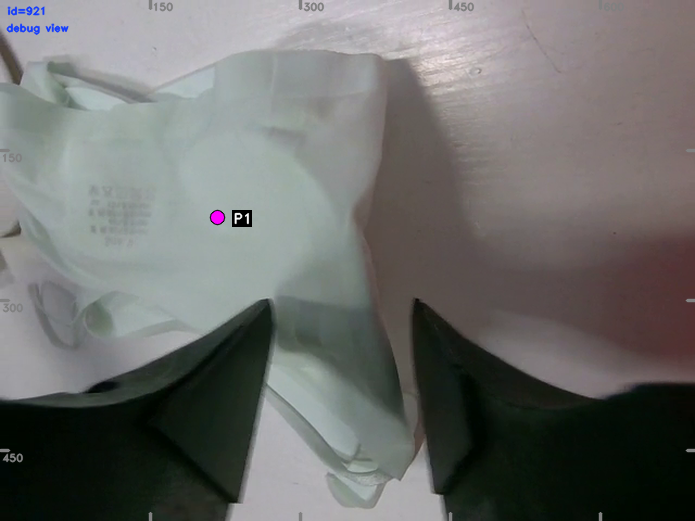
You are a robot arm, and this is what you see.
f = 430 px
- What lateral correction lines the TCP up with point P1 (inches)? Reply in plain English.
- The horizontal offset in the image from the tool tip to point P1 is 2.0 inches to the left.
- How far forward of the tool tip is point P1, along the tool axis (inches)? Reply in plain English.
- To be level with point P1, the gripper must still advance 1.6 inches.
